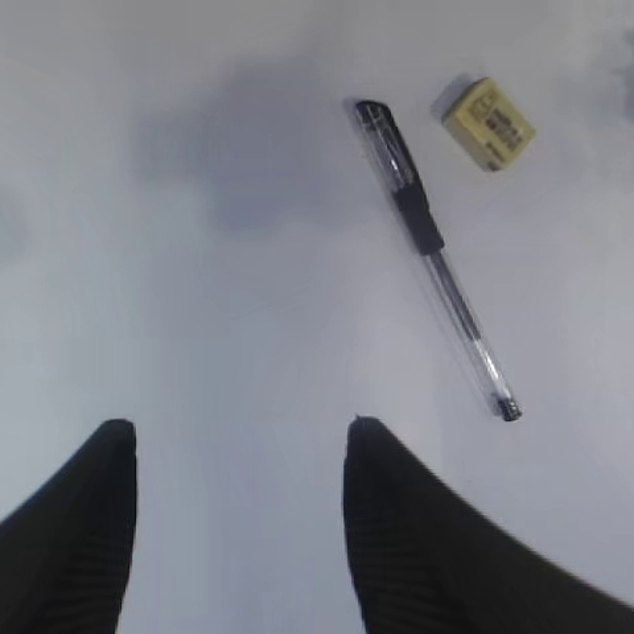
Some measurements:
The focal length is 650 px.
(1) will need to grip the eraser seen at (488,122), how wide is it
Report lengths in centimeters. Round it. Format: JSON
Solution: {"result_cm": 3}
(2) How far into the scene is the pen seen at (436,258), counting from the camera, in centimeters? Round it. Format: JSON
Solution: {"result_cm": 27}
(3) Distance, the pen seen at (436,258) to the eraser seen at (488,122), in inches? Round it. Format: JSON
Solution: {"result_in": 2}
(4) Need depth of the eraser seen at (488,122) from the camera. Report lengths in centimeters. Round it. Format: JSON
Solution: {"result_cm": 26}
